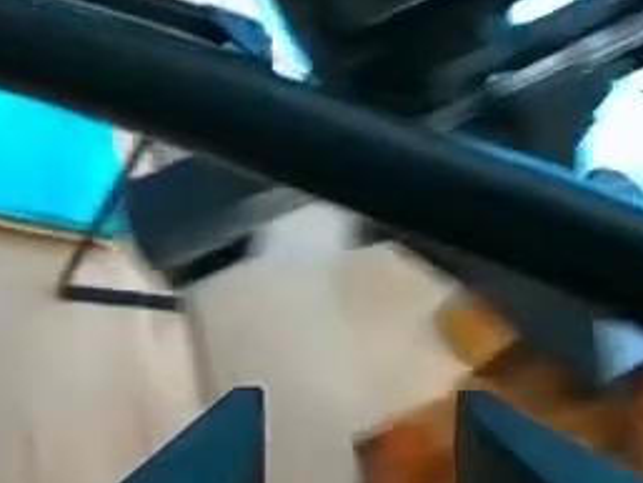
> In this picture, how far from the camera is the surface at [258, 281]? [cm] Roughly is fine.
37
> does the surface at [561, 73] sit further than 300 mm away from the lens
nope
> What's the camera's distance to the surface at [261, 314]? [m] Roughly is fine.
0.36
